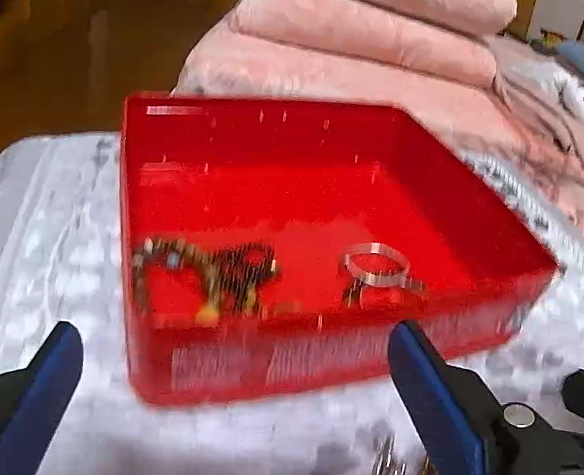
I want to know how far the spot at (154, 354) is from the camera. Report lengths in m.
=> The camera is 0.170 m from the spot at (154, 354).
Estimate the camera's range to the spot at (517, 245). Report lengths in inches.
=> 11.0 in or so.
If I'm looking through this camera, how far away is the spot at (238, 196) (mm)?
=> Its depth is about 356 mm.
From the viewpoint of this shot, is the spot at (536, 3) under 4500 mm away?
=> yes
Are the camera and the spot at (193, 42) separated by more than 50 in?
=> yes
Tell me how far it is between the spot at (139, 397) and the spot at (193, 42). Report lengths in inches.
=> ~96.7 in
